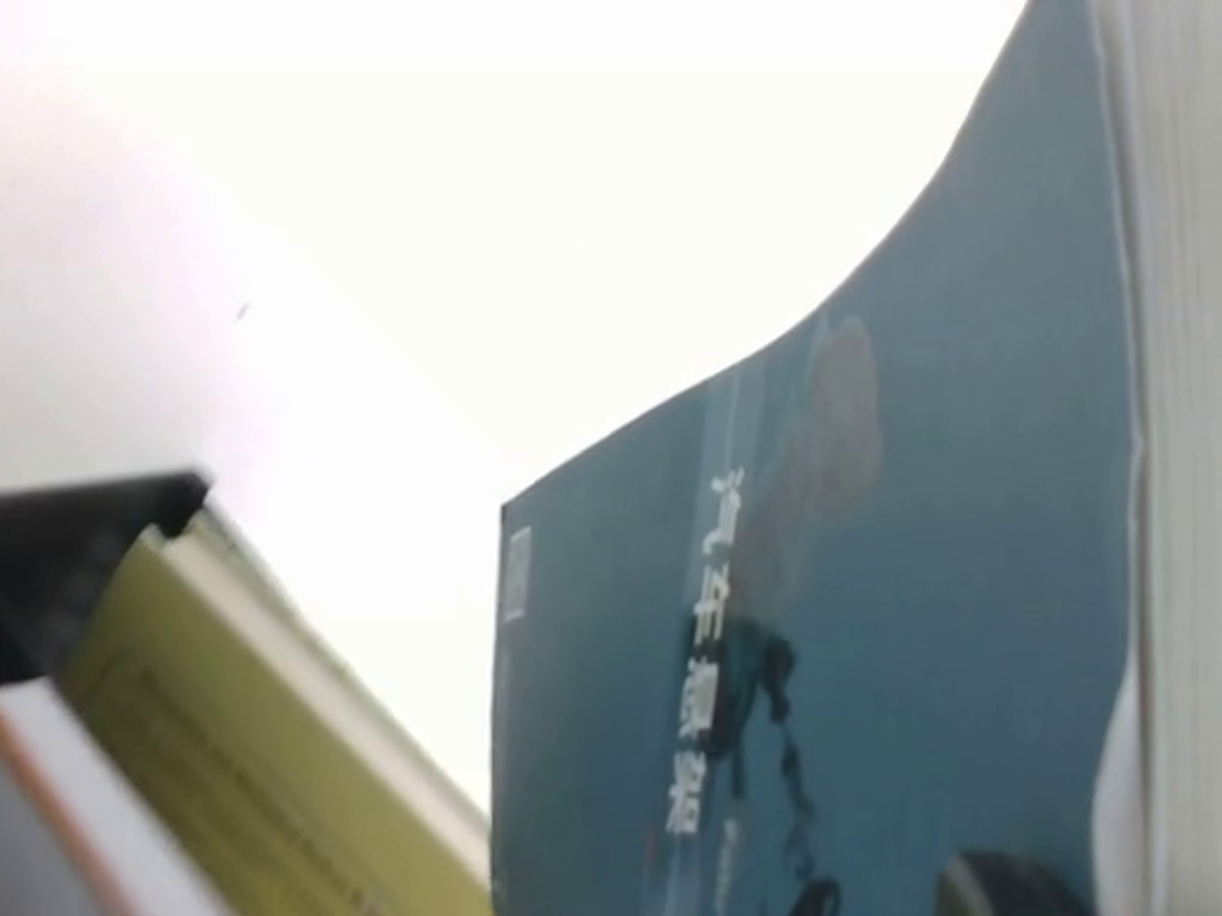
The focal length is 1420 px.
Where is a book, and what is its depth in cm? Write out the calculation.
Position in the image: (344, 848)
Endpoints: (225, 898), (418, 750)
Size in the image = sqrt((418 - 225)^2 + (898 - 750)^2) = 243 px
Actual size: about 7.3 cm
Depth = focal length * actual size / size in the image = 1420 * 7.3 / 243 = 42.7 cm
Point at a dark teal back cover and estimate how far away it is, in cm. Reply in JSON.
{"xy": [811, 665], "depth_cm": 15.6}
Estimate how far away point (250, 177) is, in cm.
36.0
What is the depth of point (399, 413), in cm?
48.8
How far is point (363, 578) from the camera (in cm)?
56.8
